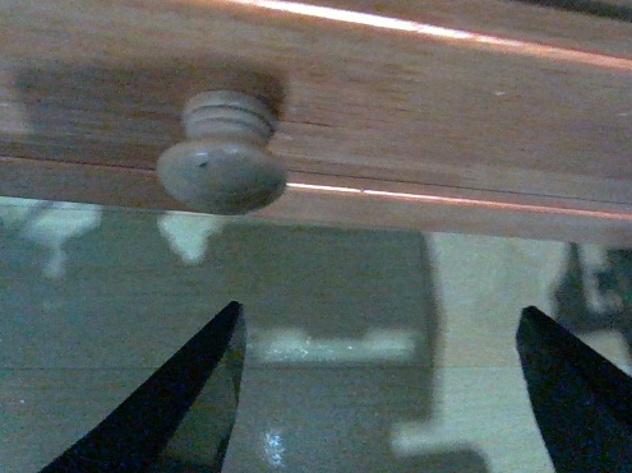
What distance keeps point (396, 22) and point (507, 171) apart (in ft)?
0.225

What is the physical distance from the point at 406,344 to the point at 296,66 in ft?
1.018

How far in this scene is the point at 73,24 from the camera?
77mm

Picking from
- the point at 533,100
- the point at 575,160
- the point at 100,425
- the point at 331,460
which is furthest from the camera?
the point at 331,460

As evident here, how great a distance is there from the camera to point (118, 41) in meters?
0.080

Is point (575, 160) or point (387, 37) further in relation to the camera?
point (575, 160)

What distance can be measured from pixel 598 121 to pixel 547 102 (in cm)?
1.6

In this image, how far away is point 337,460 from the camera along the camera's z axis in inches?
13.19

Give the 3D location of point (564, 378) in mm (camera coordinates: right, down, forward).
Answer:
(42, 24, 84)

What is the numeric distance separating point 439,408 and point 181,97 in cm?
32.0

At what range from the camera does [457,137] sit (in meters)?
0.110

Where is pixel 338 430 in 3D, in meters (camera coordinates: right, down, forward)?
(0.016, 0.129, 0.342)

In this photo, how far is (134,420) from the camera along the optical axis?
0.071 m

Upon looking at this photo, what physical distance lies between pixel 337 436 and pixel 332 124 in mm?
283

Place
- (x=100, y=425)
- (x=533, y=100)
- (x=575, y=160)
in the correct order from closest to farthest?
1. (x=100, y=425)
2. (x=533, y=100)
3. (x=575, y=160)

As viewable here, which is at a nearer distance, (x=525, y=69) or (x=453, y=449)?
(x=525, y=69)

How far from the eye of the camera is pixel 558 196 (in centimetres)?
15.3

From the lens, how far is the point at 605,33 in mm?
80

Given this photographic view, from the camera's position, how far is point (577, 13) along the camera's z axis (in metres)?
0.076

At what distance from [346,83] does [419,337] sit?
0.306 m

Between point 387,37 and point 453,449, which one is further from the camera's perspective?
point 453,449

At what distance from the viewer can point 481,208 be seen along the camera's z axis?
6.38 inches

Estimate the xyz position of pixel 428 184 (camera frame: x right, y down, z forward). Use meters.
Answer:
(0.032, -0.015, 0.143)
